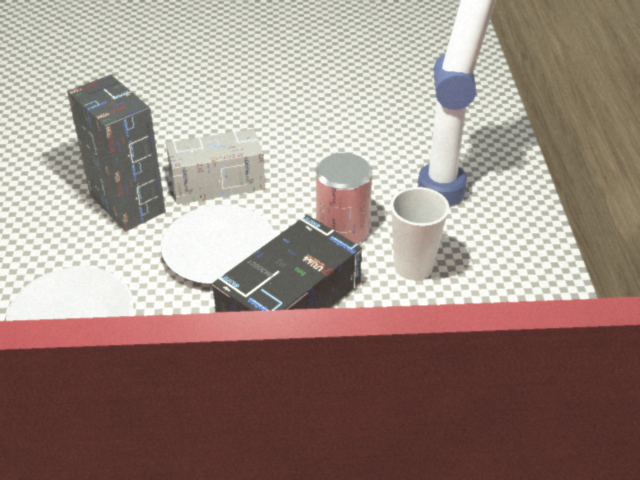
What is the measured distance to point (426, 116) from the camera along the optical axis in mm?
1430

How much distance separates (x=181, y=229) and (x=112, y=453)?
700 millimetres

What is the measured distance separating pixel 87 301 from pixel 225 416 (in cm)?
66.1

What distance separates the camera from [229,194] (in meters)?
1.282

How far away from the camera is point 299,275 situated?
1.078 metres

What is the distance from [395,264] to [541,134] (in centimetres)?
177.6

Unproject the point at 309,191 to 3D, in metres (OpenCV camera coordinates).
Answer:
(-0.015, -0.070, 1.293)

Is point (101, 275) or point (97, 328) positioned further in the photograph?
point (101, 275)

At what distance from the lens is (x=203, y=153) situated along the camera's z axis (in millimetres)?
1248

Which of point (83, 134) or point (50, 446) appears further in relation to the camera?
point (83, 134)

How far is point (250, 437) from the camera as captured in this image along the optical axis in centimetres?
52.6

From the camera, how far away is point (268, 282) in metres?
1.069

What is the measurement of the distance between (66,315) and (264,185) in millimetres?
340

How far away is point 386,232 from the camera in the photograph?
1.230 m

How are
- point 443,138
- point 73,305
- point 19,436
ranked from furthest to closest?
point 443,138, point 73,305, point 19,436

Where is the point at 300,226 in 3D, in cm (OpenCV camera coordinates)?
(-2.5, -1.7, 114.2)

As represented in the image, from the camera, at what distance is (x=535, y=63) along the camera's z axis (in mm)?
3102

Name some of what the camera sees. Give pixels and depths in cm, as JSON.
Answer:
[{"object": "can", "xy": [344, 194], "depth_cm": 113.8}, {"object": "box", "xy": [292, 272], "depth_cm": 108.2}]
